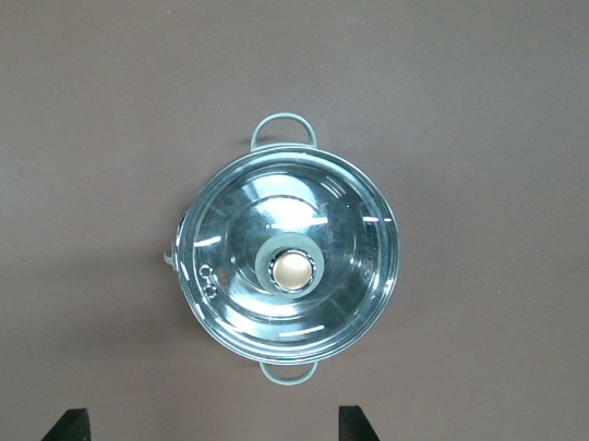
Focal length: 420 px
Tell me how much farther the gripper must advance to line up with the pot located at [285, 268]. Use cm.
24.7
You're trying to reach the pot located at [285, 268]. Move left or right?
right
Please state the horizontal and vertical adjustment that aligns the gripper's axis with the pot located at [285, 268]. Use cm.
5.4 right / 2.4 up
